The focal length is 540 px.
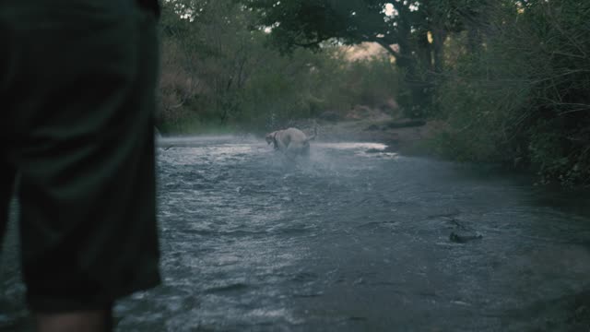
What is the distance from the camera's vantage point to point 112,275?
109 cm

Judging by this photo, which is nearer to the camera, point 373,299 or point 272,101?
point 373,299

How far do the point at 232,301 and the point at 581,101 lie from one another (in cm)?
553

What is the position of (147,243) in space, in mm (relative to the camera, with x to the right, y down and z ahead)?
(-316, 165, 1158)

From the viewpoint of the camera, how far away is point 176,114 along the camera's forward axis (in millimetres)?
27078

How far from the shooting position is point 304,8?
18.9 meters

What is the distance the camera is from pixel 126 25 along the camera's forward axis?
112 centimetres

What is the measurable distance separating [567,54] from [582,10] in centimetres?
57

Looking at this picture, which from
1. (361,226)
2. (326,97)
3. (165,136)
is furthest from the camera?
(326,97)

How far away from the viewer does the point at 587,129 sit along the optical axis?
6602mm

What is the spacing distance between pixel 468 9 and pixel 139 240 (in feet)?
28.9

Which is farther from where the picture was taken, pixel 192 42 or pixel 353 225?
pixel 192 42

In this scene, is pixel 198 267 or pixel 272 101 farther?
pixel 272 101

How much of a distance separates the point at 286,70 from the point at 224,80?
24.6 ft

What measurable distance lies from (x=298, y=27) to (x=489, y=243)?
16.4 meters

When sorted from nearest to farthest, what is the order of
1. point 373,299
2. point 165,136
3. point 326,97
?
point 373,299 < point 165,136 < point 326,97

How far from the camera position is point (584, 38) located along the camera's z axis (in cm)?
593

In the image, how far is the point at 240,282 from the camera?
3.51 meters

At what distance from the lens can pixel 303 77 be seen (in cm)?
4028

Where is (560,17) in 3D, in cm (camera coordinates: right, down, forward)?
(308, -173, 628)

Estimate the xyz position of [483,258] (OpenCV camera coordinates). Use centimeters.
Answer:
(140, 69, 401)

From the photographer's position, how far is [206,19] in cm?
2975

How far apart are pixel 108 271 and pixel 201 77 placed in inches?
1205
